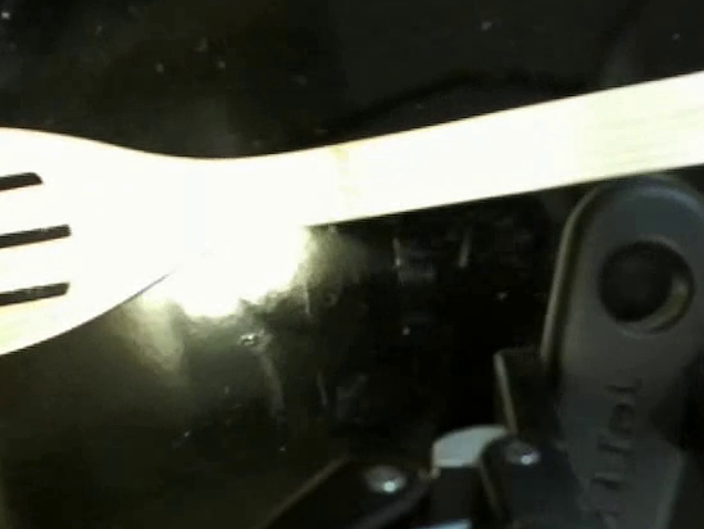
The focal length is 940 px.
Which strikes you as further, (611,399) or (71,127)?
(71,127)

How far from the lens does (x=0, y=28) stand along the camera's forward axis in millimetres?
264

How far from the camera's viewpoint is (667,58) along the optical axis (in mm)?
258

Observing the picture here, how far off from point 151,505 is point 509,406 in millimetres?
156

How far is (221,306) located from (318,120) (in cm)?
5.8

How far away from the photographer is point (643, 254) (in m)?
0.161

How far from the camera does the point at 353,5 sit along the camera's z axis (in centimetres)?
26.0

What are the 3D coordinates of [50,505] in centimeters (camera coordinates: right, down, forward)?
(-8.4, 6.8, 27.3)

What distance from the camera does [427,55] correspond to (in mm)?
260

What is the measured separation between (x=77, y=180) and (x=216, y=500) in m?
0.096

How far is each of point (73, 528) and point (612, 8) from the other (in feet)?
0.688

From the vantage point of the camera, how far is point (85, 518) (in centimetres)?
27.3

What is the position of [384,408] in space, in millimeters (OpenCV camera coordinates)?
(9, 41, 268)

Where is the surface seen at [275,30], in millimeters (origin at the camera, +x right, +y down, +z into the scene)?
(-20, -62, 261)

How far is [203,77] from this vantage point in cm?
26.3

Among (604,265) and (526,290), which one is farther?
(526,290)

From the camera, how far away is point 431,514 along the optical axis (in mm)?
121

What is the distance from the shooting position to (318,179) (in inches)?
10.07

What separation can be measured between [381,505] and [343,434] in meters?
0.157

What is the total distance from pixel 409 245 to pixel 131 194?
0.075 meters
